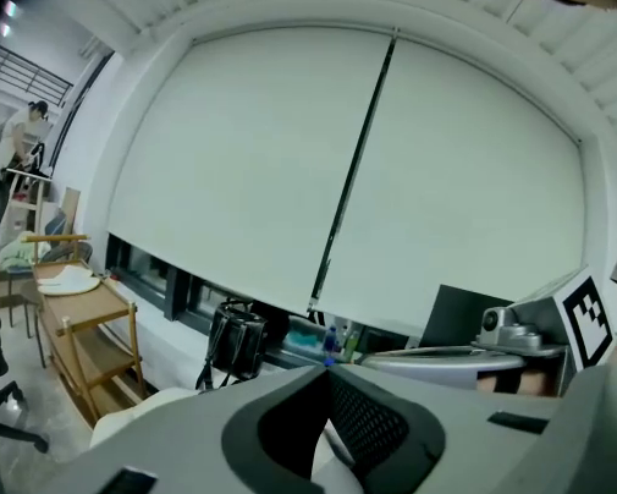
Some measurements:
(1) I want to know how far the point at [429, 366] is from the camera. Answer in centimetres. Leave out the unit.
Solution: 7.6
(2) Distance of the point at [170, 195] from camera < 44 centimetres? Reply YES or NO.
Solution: NO
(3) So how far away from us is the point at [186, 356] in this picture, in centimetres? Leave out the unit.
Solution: 72.3
